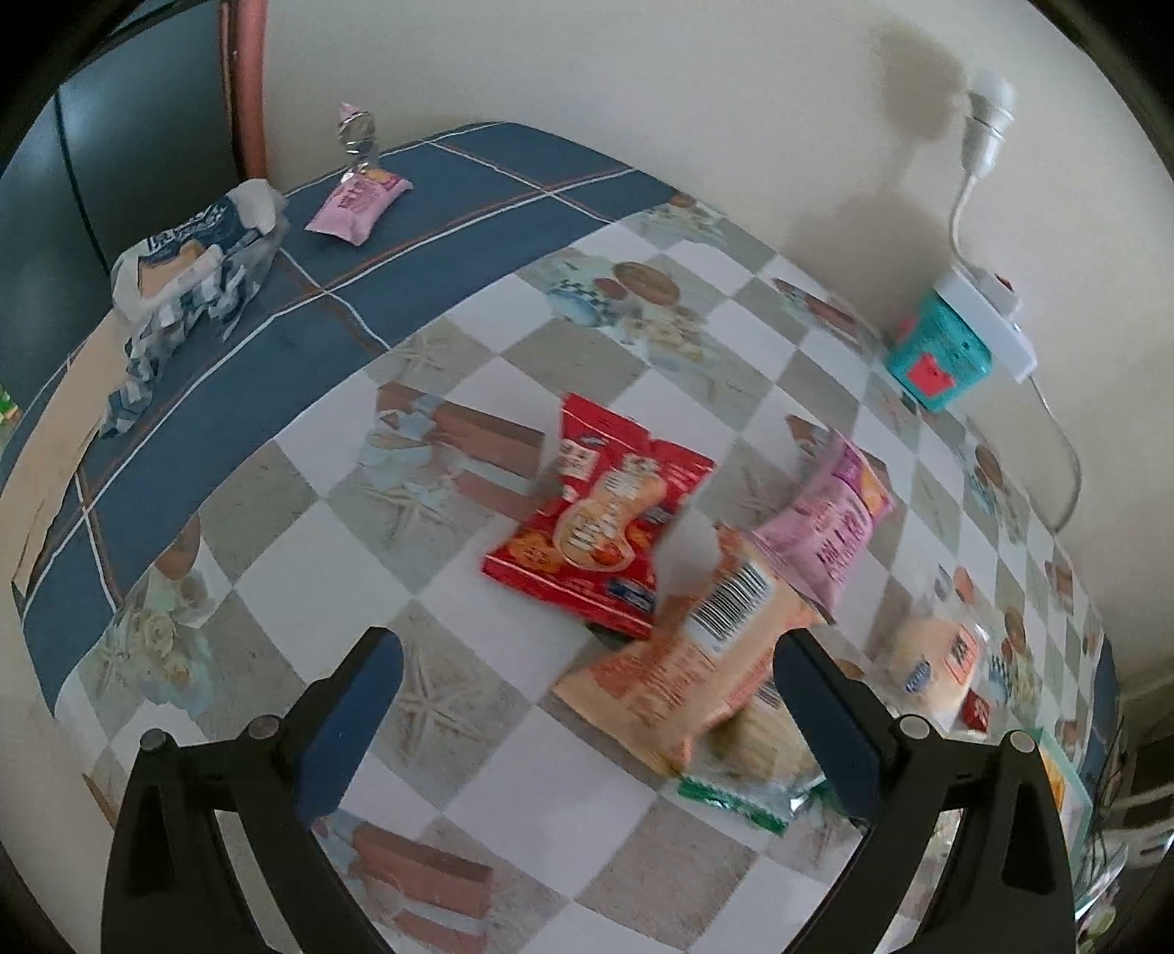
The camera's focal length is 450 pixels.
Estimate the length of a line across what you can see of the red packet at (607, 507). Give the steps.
Real size ≈ 8.3 cm
Edge pixels: (562, 607), (644, 429)
Size in the image = √((644 - 562)² + (607 - 429)²) = 196 px
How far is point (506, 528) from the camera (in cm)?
19.9
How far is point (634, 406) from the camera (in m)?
0.244
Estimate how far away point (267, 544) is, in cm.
16.8
